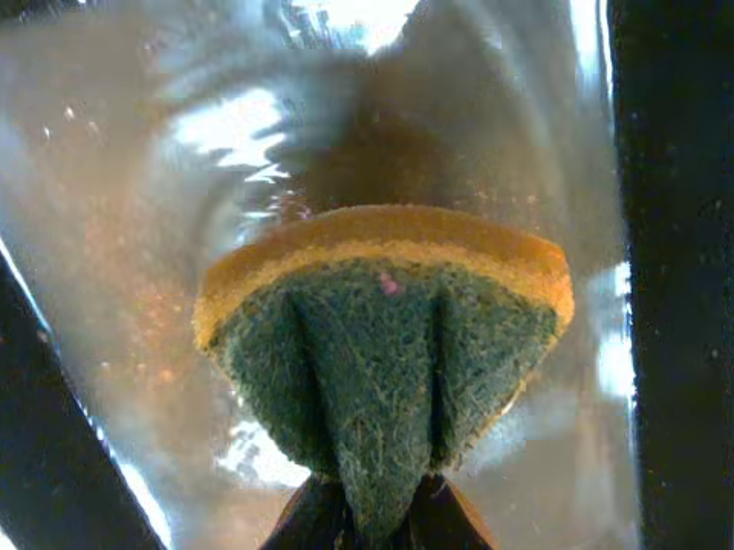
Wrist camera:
The sponge seen at (379,327) appears at a camera distance of 6.6 cm.
Pixel (649,303) appears at a camera distance of 14.2 cm.
Between pixel (571,372) and the black tray seen at (685,229), the greater distance from the camera belongs to pixel (571,372).
Between pixel (560,64) and pixel (396,376), the object deeper in the scene is pixel (560,64).
The camera sees pixel (132,153) at a depth of 13.0 cm.
